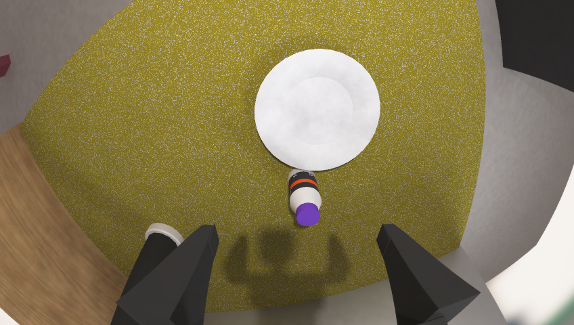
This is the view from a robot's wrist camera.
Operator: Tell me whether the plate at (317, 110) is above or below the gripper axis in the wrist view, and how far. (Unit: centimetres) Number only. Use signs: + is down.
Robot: -1.9
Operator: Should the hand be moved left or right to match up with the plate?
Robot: right
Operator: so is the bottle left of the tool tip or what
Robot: No.
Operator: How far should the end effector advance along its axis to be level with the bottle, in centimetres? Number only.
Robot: 14.0
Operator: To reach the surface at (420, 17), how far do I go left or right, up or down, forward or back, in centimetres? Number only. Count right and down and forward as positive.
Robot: +18.7, -17.1, +21.7
